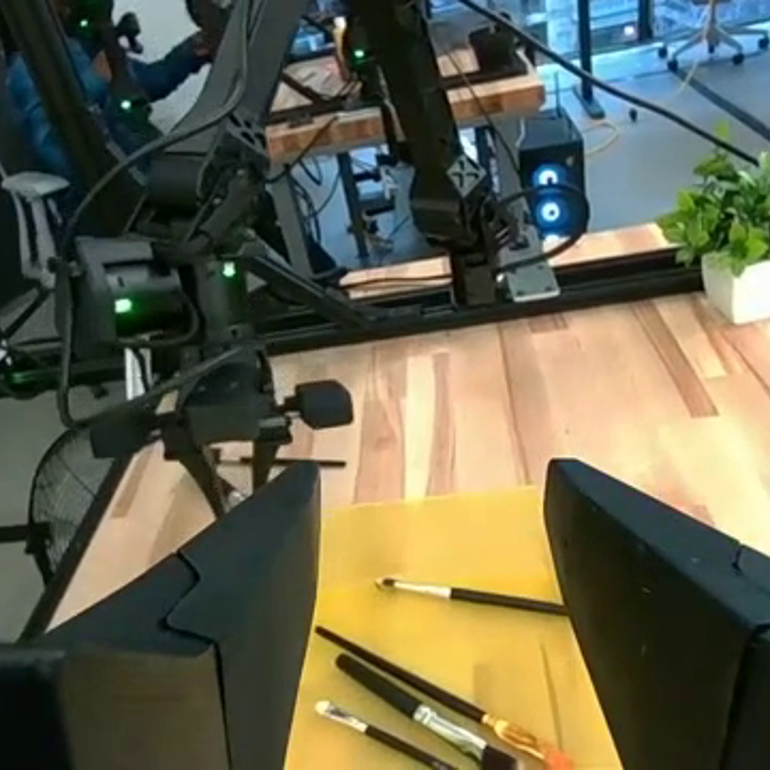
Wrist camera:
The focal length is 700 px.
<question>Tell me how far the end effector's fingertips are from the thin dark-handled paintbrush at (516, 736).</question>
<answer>336mm</answer>
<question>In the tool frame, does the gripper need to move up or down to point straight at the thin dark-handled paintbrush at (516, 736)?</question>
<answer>down</answer>
